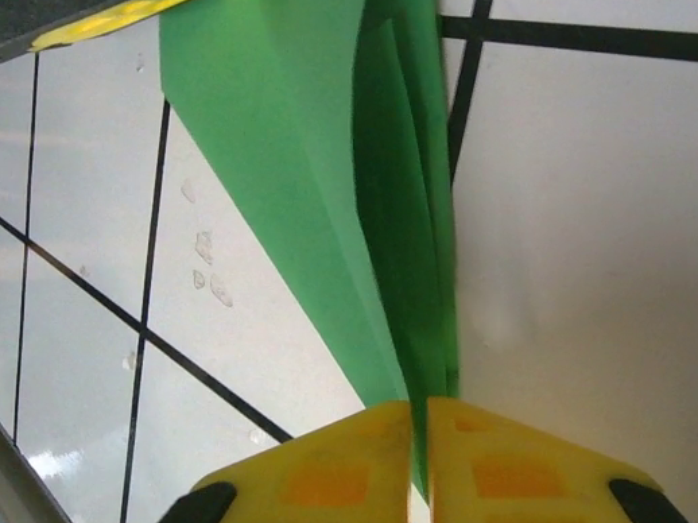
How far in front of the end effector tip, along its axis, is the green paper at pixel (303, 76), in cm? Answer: 4.8 centimeters
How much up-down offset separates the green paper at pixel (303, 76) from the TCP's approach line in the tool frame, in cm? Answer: 5.1 centimeters up
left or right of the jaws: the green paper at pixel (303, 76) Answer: left
